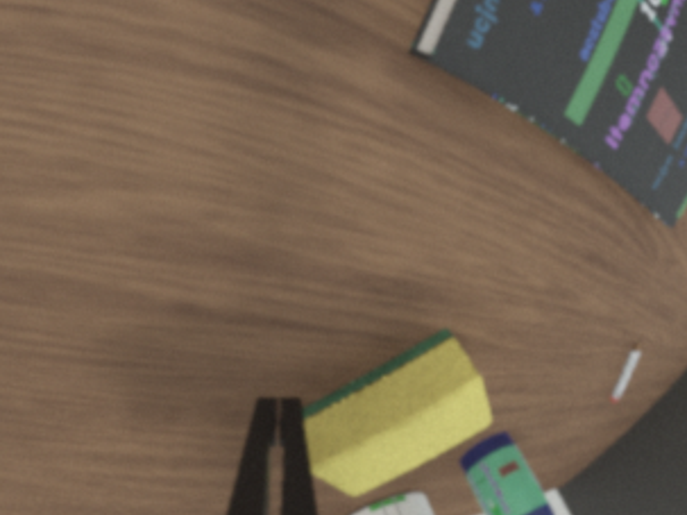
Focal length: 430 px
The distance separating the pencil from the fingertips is 379 mm.
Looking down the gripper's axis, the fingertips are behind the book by 55 mm.
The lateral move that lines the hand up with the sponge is 50 mm to the right.
